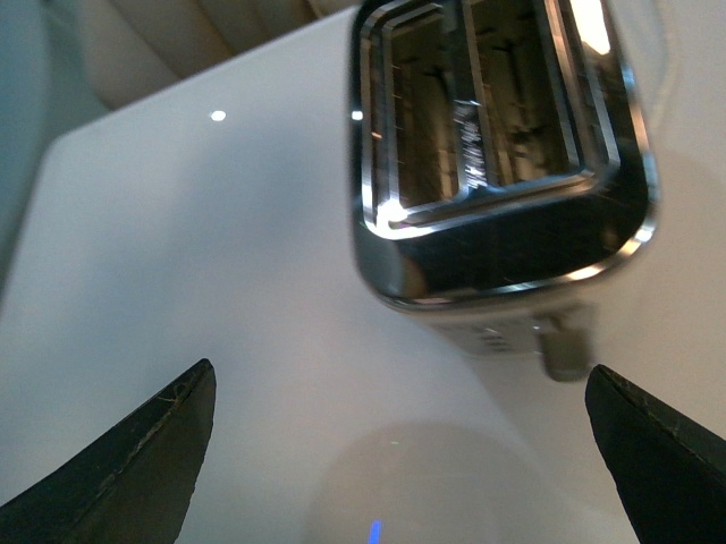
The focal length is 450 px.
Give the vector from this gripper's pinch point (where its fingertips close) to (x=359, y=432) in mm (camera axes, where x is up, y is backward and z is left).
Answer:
(-120, -313, 12)

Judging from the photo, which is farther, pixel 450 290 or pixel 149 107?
pixel 149 107

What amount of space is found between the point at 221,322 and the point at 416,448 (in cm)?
27.2

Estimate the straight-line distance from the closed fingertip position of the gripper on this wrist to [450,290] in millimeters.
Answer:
130

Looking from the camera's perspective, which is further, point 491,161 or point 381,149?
point 381,149

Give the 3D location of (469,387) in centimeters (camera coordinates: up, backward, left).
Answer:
(-9.4, -38.4, -9.0)

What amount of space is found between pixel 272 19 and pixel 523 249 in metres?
0.751

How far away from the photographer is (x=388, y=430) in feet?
1.319

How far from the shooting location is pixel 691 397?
1.035 ft

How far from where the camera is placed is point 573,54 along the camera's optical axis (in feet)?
0.770

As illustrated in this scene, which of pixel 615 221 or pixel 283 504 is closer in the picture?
pixel 615 221

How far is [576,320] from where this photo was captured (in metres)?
0.244

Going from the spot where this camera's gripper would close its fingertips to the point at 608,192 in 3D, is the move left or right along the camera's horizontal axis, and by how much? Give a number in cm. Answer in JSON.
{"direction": "right", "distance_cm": 10.4}

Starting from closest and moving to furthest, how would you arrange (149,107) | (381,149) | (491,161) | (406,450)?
1. (491,161)
2. (381,149)
3. (406,450)
4. (149,107)

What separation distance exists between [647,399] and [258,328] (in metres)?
0.454

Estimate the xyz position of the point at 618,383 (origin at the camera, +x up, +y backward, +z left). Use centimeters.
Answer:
(-2.1, -9.0, -5.1)

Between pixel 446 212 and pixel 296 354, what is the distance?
0.285m

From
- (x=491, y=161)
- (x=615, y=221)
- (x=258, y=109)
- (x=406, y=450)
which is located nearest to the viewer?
(x=615, y=221)

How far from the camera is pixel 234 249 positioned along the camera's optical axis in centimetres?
56.0

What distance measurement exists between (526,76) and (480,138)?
0.440 feet

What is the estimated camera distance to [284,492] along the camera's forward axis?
42.4cm

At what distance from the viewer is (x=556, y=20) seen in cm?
24.7

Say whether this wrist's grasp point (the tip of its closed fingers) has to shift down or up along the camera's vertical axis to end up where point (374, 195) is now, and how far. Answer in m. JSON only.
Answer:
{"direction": "up", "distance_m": 0.070}

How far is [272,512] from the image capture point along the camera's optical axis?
0.421 m

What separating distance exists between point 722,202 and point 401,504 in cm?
35.5

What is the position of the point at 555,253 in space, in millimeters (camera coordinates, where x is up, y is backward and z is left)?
(11, -207, -88)

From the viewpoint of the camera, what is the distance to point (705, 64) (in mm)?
392
